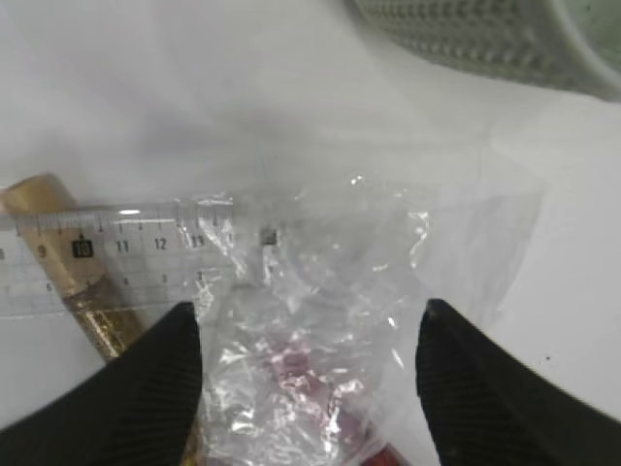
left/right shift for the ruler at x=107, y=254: 5 cm to the left.
